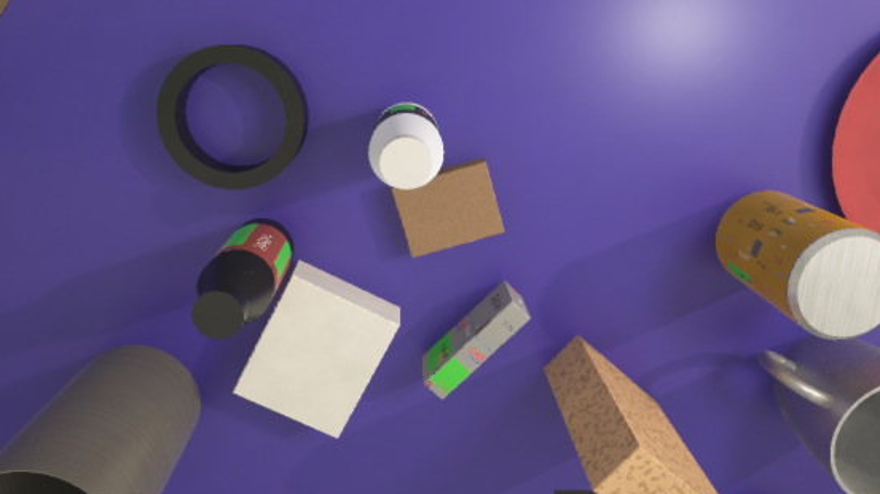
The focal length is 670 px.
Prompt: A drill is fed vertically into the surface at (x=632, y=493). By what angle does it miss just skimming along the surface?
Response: 90 degrees

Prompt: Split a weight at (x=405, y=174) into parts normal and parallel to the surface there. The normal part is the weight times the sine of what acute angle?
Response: 90 degrees

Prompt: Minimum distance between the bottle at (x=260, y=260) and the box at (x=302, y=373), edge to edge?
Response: 0.5 centimetres

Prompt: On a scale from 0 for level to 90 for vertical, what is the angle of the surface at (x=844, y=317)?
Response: 0 degrees

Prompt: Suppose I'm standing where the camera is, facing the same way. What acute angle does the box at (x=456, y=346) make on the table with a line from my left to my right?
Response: 45 degrees

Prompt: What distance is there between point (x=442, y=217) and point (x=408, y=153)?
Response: 11.8 centimetres

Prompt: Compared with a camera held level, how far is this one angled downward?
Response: 72 degrees

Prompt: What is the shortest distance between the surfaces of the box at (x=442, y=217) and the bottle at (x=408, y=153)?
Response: 0.9 centimetres

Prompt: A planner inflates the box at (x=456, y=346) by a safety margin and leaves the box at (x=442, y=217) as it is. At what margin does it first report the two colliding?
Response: 4.3 centimetres

